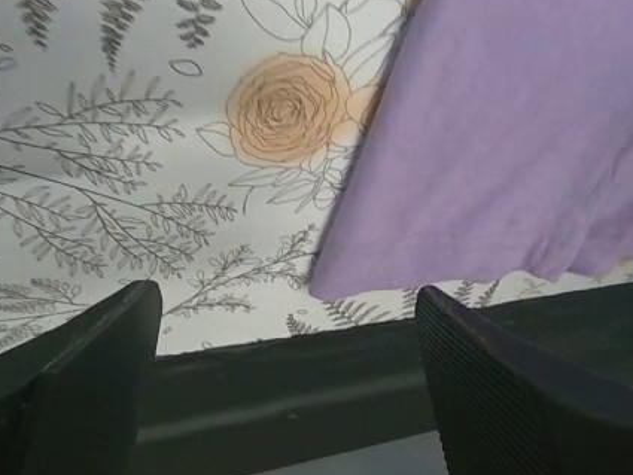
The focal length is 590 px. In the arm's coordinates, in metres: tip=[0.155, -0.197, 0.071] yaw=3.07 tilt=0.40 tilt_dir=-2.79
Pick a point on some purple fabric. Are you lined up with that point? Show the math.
Purple fabric: at (575, 121)
Where the gripper would land: (220, 169)
Gap right in the image ≈ 0.143 m
Gap up in the image ≈ -0.009 m (as if seen from straight overhead; perspective puts the point's pixel above the landing spot)
Image right, in the arm's axes = (cos(yaw), sin(yaw)) = (cos(3.07), sin(3.07)) = (-0.997, 0.072)
Image up, in the arm's axes = (-sin(yaw), cos(yaw)) = (-0.072, -0.997)
Move = gap right × image right + gap up × image up = 0.143 × (-0.997, 0.072) + (-0.009) × (-0.072, -0.997) = (-0.142, 0.019) m
Target = tip + move = (0.155, -0.197) + (-0.142, 0.019) = (0.013, -0.178) m
Length of the move = √((-0.142)² + 0.019²) = 0.143 m
Lined up (within 0.02 m)? 0.143 ≥ 0.02, so no
